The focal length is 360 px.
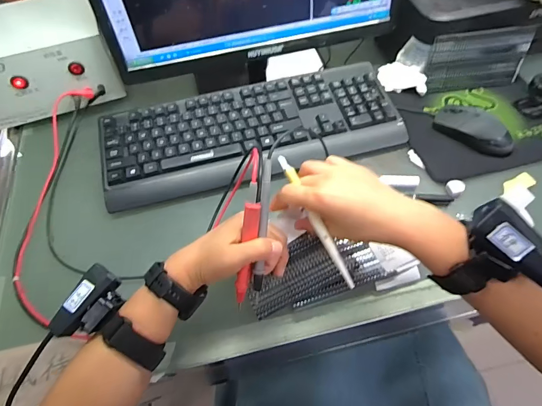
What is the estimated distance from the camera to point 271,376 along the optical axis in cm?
57.9

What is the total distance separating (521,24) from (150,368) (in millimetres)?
710

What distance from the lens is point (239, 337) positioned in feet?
1.34

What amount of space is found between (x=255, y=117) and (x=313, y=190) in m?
0.23

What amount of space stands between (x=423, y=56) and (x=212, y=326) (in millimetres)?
511

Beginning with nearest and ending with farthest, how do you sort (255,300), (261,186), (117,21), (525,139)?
(261,186), (255,300), (117,21), (525,139)

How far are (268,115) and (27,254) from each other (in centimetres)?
38.0

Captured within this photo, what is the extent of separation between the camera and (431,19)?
0.53 m

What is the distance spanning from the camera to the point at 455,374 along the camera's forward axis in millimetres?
555

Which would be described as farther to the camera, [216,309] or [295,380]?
[295,380]

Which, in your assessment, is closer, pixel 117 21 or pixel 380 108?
pixel 117 21

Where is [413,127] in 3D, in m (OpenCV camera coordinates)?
(0.221, -0.117, 0.554)

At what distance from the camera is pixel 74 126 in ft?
1.85

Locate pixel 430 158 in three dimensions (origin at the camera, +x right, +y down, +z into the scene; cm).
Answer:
(23.2, -6.5, 52.4)

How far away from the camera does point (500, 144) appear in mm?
524

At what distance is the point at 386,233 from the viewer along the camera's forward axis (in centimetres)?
32.1

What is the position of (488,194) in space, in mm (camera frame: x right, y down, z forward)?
(294, -12, 483)

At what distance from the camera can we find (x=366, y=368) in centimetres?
57.5

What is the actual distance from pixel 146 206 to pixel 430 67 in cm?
49.0

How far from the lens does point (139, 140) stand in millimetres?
511

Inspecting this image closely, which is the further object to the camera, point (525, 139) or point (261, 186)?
point (525, 139)

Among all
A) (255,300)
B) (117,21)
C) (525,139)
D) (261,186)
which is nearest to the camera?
(261,186)

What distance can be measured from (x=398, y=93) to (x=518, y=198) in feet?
0.86
